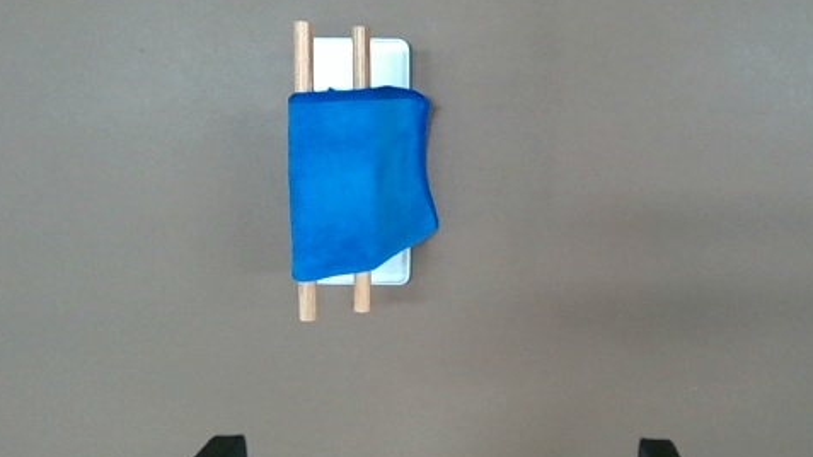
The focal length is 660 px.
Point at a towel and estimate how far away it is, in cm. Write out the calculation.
Position in the image: (360, 186)
Edge pixels: (354, 91), (366, 269)
Size in the image = sqrt((366 - 354)**2 + (269 - 91)**2) = 178 px
Physical size ~ 14.9 cm
Depth = focal length * physical size / size in the image = 660 * 14.9 / 178 = 55.2 cm
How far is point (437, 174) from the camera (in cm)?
65.5
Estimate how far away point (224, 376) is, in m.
0.684
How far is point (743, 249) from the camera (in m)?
0.668
